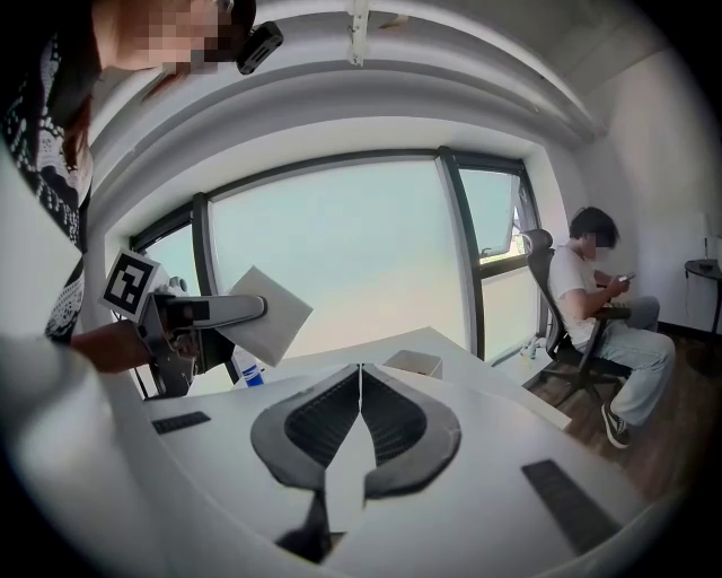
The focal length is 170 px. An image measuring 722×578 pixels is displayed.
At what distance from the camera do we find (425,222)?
102.5 centimetres

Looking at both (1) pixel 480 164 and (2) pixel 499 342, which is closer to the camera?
(1) pixel 480 164

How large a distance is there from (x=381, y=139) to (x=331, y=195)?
0.450 metres

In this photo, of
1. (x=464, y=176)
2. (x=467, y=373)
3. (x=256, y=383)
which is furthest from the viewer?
(x=464, y=176)

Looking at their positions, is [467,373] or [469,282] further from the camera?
[469,282]

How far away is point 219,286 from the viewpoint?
35.54 inches

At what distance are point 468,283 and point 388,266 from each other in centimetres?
54.1

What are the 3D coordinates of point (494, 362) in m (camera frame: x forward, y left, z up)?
(1.149, -1.095, -0.642)

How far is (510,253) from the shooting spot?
1.364 meters

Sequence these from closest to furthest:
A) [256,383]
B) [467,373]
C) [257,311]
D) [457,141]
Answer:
[257,311] < [467,373] < [256,383] < [457,141]

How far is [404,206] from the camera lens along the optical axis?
39.61 inches

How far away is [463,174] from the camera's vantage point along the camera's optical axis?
3.544ft

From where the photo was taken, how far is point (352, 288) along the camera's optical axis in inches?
39.51

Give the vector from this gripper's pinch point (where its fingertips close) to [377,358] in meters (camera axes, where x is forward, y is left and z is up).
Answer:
(0.449, -0.054, -0.194)

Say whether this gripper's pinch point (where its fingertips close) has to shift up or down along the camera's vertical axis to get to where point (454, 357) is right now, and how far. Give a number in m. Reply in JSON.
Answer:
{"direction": "down", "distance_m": 0.157}

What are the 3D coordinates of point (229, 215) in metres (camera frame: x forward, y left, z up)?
(0.902, 0.875, 0.465)

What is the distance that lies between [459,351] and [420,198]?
952 millimetres

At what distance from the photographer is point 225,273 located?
922 millimetres

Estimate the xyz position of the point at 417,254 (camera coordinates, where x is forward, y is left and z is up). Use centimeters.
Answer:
(103.1, -34.1, 19.7)

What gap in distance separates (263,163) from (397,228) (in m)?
0.891

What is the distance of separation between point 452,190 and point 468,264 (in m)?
0.490

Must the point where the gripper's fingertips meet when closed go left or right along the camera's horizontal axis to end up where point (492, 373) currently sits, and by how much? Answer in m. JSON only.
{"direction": "right", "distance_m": 0.320}

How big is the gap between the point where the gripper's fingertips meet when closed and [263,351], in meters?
0.133

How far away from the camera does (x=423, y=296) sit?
1.050m

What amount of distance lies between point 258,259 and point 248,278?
91.9cm

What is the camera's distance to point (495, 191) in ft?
3.810

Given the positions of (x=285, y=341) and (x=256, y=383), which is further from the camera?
(x=256, y=383)
